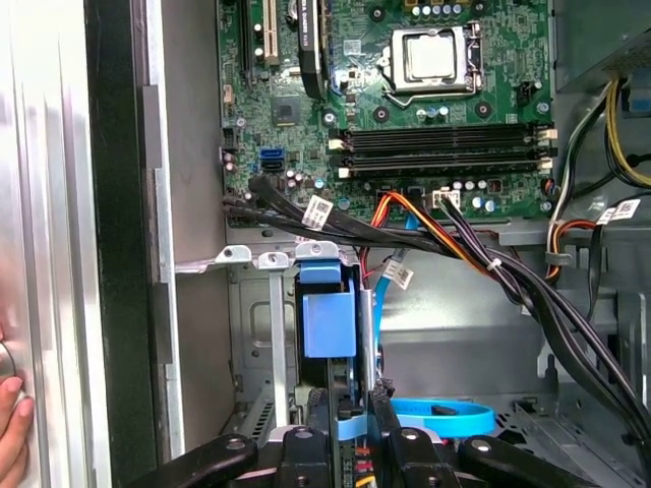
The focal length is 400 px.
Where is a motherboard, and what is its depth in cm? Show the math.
Location: (356, 101)
Opposite edges: (222, 109), (550, 109)
Apparent size = 550 - 222 = 328 px
Real size ≈ 24.3 cm
Distance = focal length · real size / apparent size = 400 · 24.3 / 328 = 29.6 cm
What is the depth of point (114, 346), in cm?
15.0
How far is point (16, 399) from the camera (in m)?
0.34
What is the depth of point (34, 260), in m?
0.33
